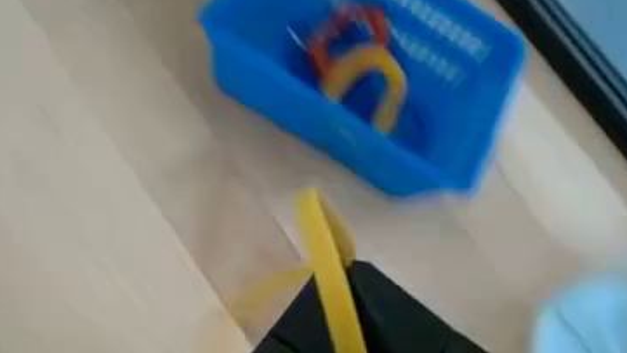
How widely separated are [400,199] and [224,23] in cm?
13.5

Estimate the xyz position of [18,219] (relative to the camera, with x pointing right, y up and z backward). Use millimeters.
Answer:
(-136, -20, -256)

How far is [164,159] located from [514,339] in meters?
0.215

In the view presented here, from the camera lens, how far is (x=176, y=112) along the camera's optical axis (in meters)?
0.302

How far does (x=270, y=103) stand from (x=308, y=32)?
0.071m

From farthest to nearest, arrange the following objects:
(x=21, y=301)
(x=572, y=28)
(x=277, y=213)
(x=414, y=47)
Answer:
(x=572, y=28) > (x=414, y=47) > (x=277, y=213) > (x=21, y=301)

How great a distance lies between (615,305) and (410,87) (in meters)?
0.174

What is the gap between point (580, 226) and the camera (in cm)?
36.0

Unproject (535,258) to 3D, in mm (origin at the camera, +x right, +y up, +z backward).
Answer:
(133, -49, -340)

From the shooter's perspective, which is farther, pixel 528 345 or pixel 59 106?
pixel 528 345

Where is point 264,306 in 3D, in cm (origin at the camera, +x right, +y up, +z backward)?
(-2.4, -6.4, -27.7)

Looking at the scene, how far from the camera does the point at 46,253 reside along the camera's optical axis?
0.254 metres

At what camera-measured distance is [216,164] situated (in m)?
0.298

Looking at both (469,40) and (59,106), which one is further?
(469,40)

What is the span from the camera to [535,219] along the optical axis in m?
0.351

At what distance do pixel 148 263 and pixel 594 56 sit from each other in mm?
329

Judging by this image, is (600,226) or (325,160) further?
(600,226)

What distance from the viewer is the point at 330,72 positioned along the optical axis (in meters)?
0.310

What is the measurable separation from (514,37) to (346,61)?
97mm

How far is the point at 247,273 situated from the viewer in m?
0.280

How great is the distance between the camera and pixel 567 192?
1.206ft

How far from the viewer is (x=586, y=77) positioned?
15.45 inches

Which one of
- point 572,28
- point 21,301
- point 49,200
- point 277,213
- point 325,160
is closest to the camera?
point 21,301
